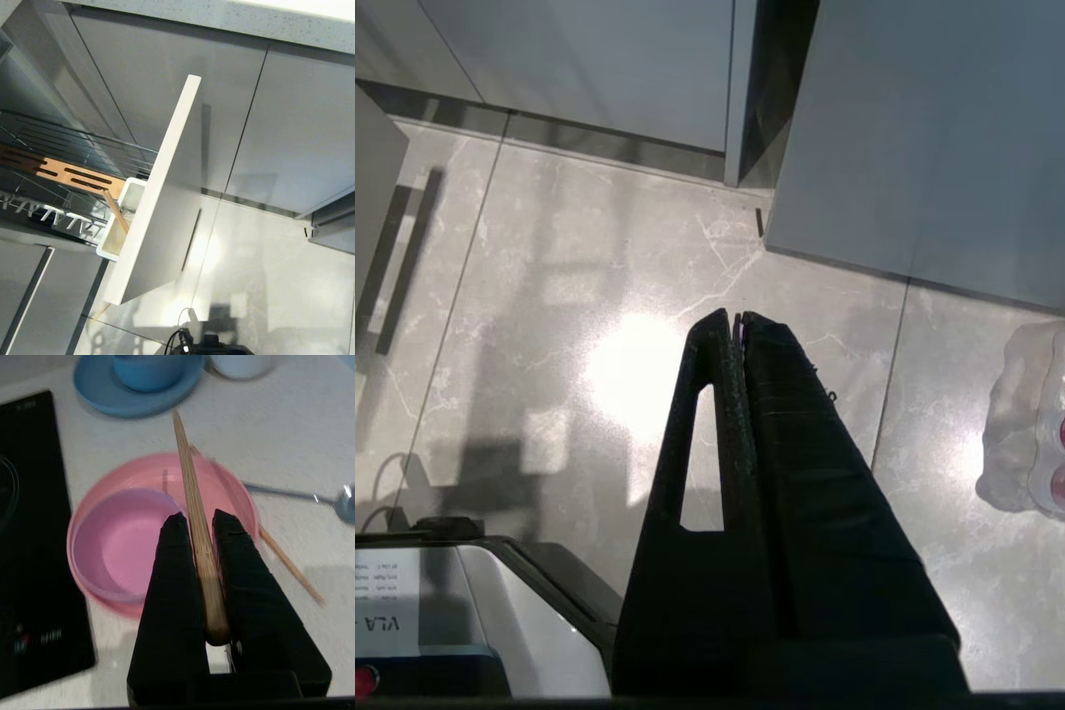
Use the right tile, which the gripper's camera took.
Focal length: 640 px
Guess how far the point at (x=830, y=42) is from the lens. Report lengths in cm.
~44.0 cm.

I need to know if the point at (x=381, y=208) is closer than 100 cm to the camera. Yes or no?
Yes.

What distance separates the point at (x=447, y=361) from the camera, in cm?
~85.7 cm.

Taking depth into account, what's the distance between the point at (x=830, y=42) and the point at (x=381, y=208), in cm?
~60.0 cm.

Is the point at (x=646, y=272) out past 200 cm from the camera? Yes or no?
No.

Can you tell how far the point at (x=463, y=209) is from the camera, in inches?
~34.8 in.

